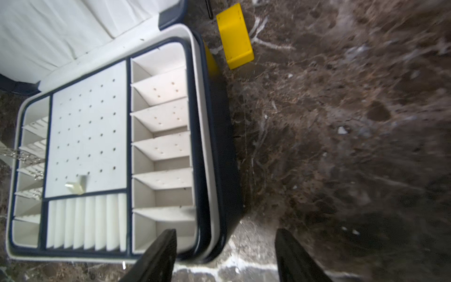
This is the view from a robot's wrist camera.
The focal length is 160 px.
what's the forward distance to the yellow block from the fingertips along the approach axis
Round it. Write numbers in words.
thirteen centimetres
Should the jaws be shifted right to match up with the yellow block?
yes
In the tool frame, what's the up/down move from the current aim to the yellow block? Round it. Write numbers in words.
up eleven centimetres
